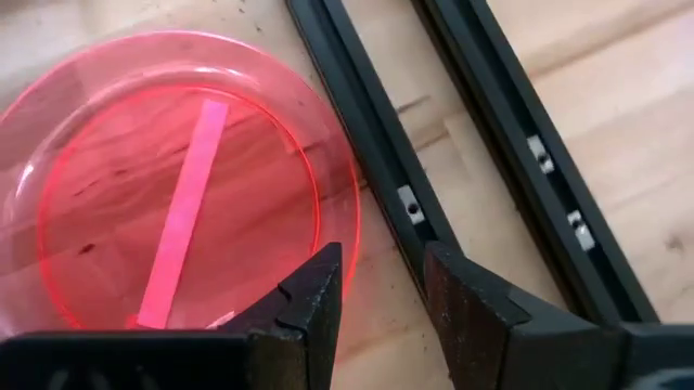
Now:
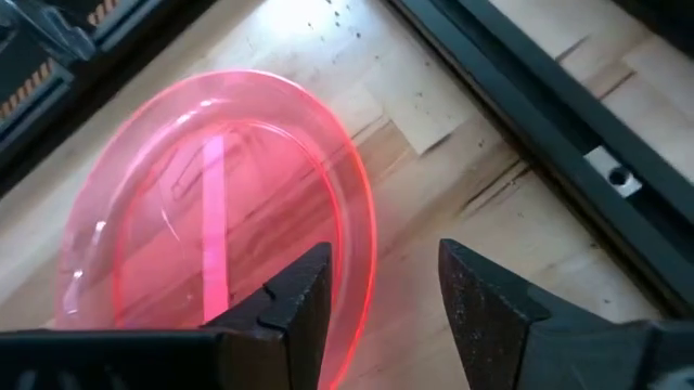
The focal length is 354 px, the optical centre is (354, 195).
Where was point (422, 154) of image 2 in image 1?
[291, 154]
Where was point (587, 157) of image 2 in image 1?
[398, 190]
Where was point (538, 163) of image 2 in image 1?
[369, 183]
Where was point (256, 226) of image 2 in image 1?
[126, 185]
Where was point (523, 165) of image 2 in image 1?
[364, 182]
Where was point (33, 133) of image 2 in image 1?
out of view
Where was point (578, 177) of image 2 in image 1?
[389, 203]
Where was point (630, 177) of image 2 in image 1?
[419, 211]
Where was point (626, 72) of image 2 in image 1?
[441, 131]
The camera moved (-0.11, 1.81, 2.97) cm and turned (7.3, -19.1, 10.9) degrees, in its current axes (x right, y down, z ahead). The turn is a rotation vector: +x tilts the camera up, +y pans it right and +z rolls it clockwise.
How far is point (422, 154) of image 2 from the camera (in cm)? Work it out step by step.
Match in image 1: (291, 154)
Lens distortion: small
Corrected for the turn = (291, 154) rotated by (-7.3, 19.1, -10.9) degrees = (407, 201)
Disparity in y = 201 - 154 = 47 px
Pixels from centre = 201 - 195 = 6 px
Depth = (focal length · move down - pixels from centre · move ahead) / disparity = (354 · 1.81 - 6 · 2.97) / 47 = (640.74 - 17.82) / 47 = 622.92 / 47 = 13.3 cm
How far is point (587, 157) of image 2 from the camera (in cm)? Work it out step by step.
Match in image 1: (398, 190)
Lens distortion: small
Corrected for the turn = (398, 190) rotated by (-7.3, 19.1, -10.9) degrees = (531, 216)
Disparity in y = 216 - 157 = 59 px
Pixels from centre = 216 - 195 = 21 px
Depth = (focal length · move down - pixels from centre · move ahead) / disparity = (354 · 1.81 - 21 · 2.97) / 59 = (640.74 - 62.37) / 59 = 578.37 / 59 = 9.8 cm
